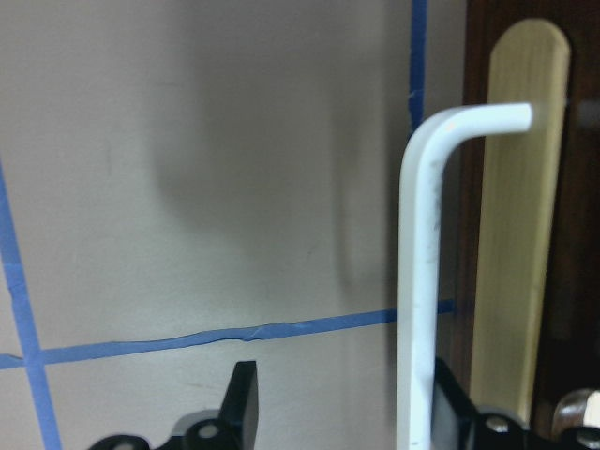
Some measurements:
Looking at this photo, what's the depth of the spot at pixel column 85, row 153, in centimetres? Answer in JSON. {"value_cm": 23.8}
How far from the camera would you say the spot at pixel column 56, row 240 is, in centimetres? Answer in JSON. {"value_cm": 24.6}
The spot at pixel column 187, row 404 is less than 44cm from camera, true? Answer in JSON. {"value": true}
Taking 15cm as the threshold, is the spot at pixel column 269, row 168 beyond it from the camera? Answer in JSON. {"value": true}
Length of the straight line joining the spot at pixel column 420, row 73 and the spot at pixel column 269, row 168, in centimetres? Answer in JSON. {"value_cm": 10.9}
